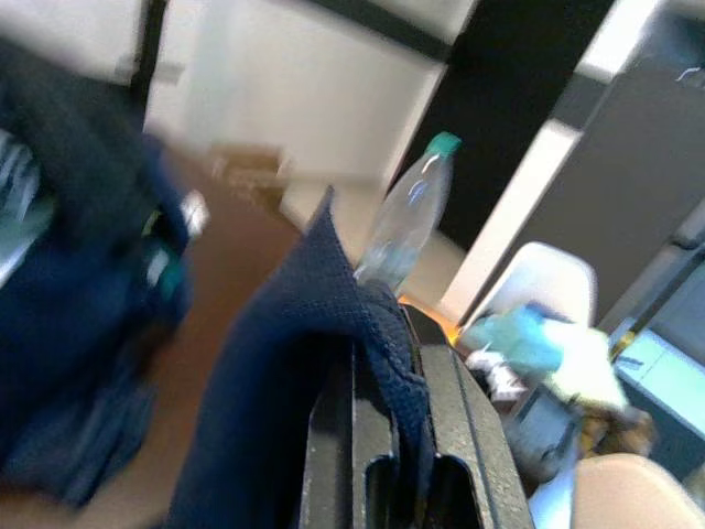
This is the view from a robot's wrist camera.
What's the depth to the point at (51,410)?
1. 191 mm
2. 106 mm
3. 345 mm
3
Which has the lower depth value, the point at (20,87) or the point at (426,369)?
1. the point at (426,369)
2. the point at (20,87)
1
Estimate depth: the point at (140,369).
1. 449 mm
2. 765 mm
3. 263 mm
1
Distance to the point at (35,471) exceeds distance to the point at (361,365) by how much?
1. 407 mm
2. 706 mm
3. 235 mm
3
What's the depth of the point at (28,243) in this frame?
1. 315 mm
2. 37 mm
3. 76 mm
4. 155 mm
1
what is distance between the point at (361,365) and the point at (51,410)
1. 230 mm
2. 143 mm
3. 370 mm
4. 88 mm
3
Quick check: how far is the point at (140,369) from the point at (35,471)?
1. 23 mm
2. 141 mm
3. 43 mm
4. 78 mm
2
